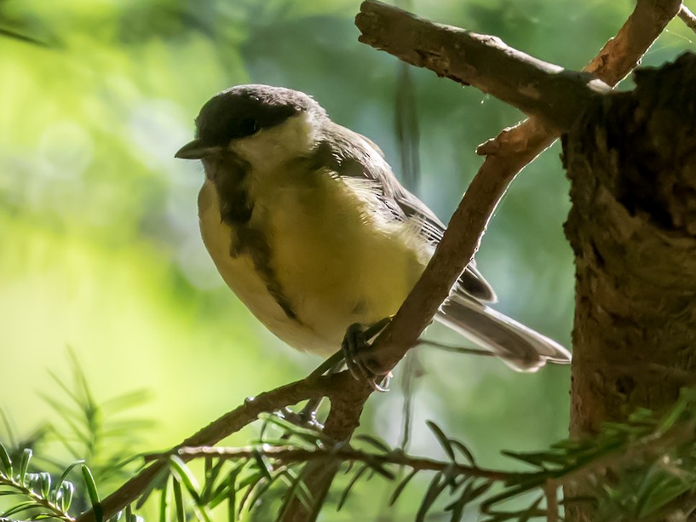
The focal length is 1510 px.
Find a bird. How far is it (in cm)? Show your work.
Pixel: (326, 227)
Endpoints: (197, 129), (537, 369)
Span in pixels = √((537 − 197)² + (369 − 129)²) = 416 px
True span ≈ 11.4 cm
Depth = focal length × true span ÷ span in pixels = 1510 × 11.4 ÷ 416 = 41.4 cm
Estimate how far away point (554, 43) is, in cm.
49.4
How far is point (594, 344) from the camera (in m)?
0.28
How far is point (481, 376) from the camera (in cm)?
56.8
